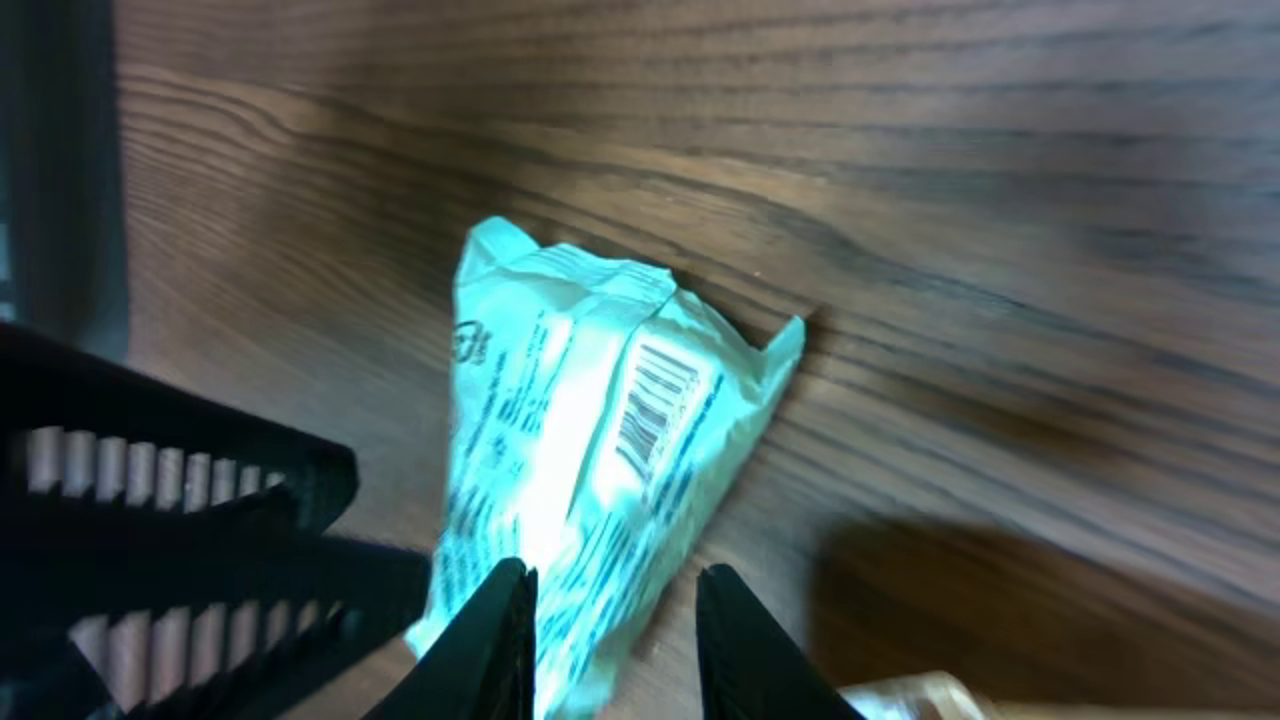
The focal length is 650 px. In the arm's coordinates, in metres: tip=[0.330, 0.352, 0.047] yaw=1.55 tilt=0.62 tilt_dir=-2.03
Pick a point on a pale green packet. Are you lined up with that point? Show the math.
Pale green packet: at (615, 391)
Spot straight below the gripper: (769, 484)
Offset right in the picture ≈ -0.020 m
Offset up in the picture ≈ 0.023 m
Picture right, in the arm's axes = (cos(yaw), sin(yaw)) = (cos(1.55), sin(1.55)) = (0.021, 1.000)
Picture up, in the arm's axes = (-sin(yaw), cos(yaw)) = (-1.000, 0.021)
Move = offset right * picture right + offset up * picture up = -0.020 * (0.021, 1.000) + 0.023 * (-1.000, 0.021) = (-0.023, -0.020) m
Goal = tip + move = (0.330, 0.352) + (-0.023, -0.020) = (0.307, 0.332) m
Length of the move = sqrt((-0.023)^2 + (-0.020)^2) = 0.030 m
Lined up (within 0.02 m)? 0.030 >= 0.02, so no
